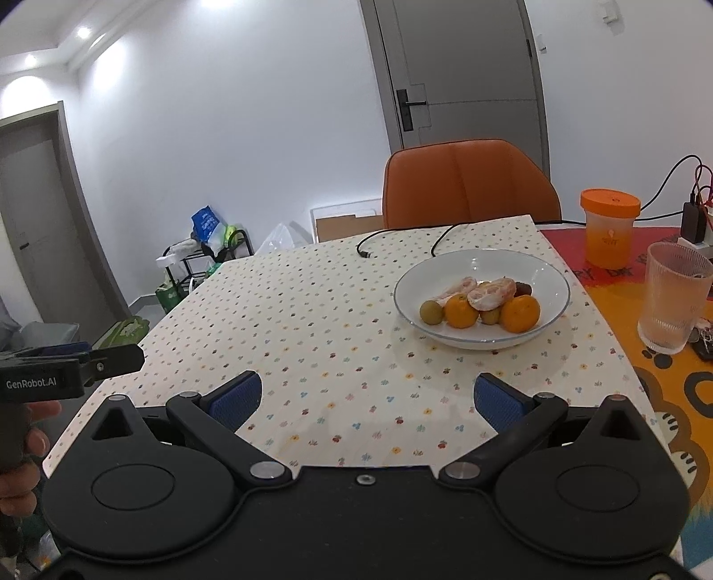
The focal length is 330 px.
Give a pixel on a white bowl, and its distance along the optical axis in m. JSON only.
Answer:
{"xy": [548, 276], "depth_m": 0.377}

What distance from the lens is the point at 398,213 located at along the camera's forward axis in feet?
2.400

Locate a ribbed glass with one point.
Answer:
[673, 303]

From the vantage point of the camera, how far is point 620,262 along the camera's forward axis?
1.340 ft

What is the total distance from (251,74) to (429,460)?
2.109 meters

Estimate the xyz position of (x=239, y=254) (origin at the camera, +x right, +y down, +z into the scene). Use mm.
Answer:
(-844, -272, 2090)

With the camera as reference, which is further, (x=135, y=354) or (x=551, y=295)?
(x=551, y=295)

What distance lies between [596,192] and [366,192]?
1.561 m

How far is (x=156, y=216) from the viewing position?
2137 mm

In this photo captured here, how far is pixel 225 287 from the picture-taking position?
0.623 meters

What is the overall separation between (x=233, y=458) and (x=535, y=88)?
2.016 metres

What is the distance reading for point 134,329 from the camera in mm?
2191

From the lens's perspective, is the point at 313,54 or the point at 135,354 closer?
the point at 135,354

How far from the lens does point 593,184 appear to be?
114.0 centimetres

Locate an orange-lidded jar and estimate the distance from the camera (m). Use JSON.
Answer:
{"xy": [609, 234], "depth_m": 0.395}

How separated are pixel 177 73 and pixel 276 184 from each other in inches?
44.22

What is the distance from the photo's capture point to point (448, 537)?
4.0cm

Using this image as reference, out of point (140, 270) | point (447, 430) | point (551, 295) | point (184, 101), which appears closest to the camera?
point (447, 430)

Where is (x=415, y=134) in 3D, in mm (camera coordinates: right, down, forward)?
(268, -877, 1657)

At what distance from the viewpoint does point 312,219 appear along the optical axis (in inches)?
78.34
